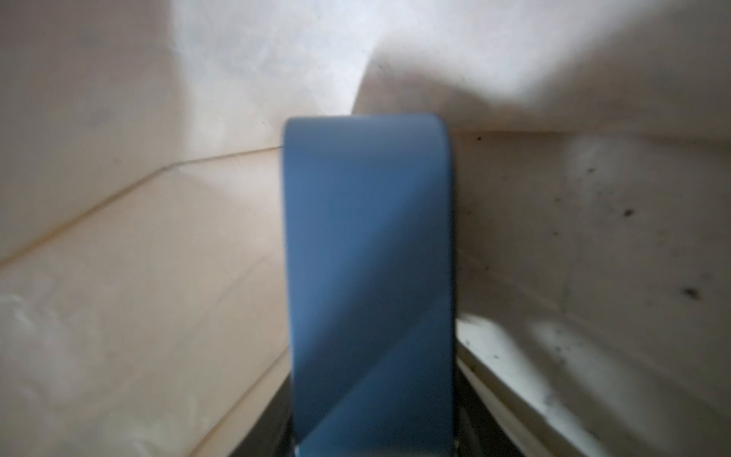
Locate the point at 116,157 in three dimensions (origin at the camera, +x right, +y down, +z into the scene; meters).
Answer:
(-0.119, -0.030, 0.121)

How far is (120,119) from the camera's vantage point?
0.107m

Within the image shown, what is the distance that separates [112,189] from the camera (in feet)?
0.437

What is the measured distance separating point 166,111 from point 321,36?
0.287 feet

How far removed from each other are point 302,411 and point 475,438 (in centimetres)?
4.5

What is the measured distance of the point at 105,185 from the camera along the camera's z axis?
0.129 metres

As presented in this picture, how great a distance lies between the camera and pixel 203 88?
0.112 metres

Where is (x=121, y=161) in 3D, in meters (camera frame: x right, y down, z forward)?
(-0.120, -0.028, 0.124)

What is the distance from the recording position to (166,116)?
0.118 metres

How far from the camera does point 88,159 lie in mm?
113

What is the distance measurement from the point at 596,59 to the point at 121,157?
0.581 ft

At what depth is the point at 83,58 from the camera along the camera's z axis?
82 mm

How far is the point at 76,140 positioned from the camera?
10.4cm

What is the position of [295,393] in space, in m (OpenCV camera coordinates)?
(-0.019, 0.042, 0.069)

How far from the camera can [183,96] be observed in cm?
11.3

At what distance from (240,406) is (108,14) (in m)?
0.202
